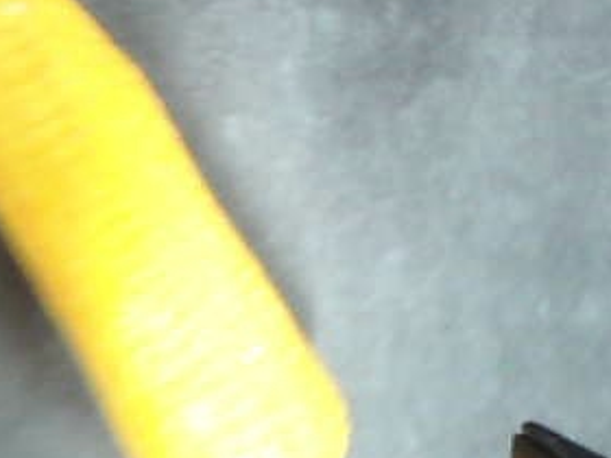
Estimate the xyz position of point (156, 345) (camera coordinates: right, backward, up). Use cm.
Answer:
(-2.9, -19.2, -2.3)

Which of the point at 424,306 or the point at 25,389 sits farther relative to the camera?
the point at 424,306

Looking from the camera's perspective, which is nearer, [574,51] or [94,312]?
[94,312]

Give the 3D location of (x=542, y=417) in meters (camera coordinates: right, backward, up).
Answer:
(0.060, -0.262, -0.048)

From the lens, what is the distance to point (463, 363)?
0.832ft

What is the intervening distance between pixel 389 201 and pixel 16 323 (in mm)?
94

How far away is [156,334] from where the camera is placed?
0.192m

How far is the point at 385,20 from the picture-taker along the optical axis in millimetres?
242

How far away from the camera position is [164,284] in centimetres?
19.2

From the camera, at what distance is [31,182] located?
0.190m

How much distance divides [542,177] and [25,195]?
13.3 centimetres

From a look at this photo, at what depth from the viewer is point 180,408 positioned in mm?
193

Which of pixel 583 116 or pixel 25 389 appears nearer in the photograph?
pixel 25 389

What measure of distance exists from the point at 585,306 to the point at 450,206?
0.046 m

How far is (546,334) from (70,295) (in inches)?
5.02

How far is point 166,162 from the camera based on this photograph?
0.196m

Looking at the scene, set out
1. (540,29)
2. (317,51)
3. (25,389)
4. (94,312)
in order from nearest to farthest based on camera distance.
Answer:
1. (94,312)
2. (25,389)
3. (317,51)
4. (540,29)

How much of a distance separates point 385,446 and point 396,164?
0.227 ft

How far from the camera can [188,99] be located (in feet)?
0.744

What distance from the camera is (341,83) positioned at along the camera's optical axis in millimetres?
239

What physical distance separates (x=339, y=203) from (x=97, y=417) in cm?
7.6

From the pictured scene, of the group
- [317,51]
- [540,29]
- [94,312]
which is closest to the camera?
[94,312]

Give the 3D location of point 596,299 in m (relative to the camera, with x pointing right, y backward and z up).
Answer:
(0.074, -0.266, -0.018)
